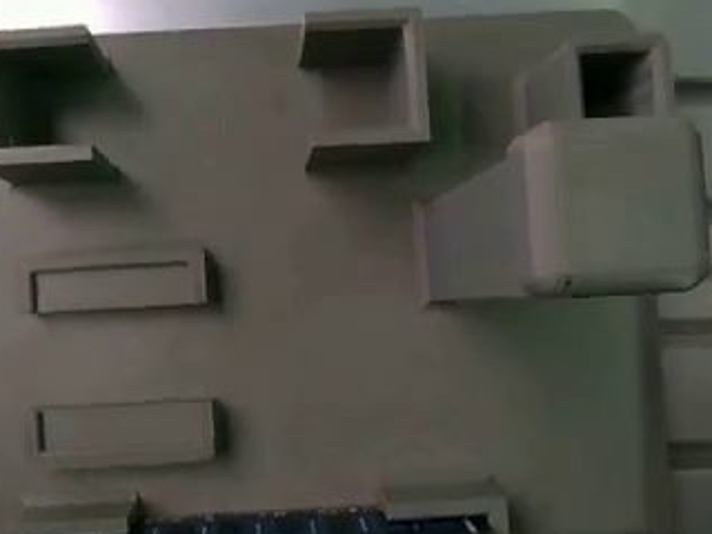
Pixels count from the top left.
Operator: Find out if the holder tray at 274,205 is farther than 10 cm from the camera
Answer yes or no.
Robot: Yes
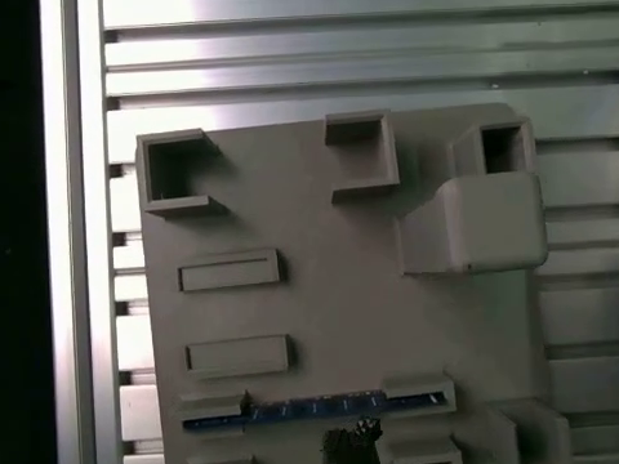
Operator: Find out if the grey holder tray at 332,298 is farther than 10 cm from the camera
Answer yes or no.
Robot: Yes
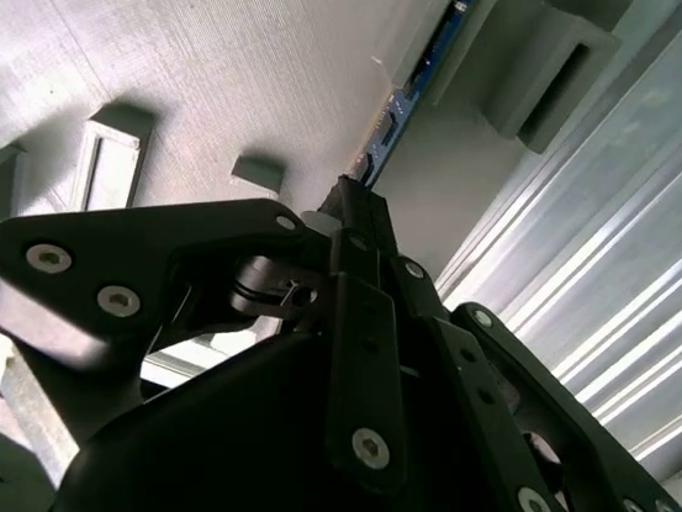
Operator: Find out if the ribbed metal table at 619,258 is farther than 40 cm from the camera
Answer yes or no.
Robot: No
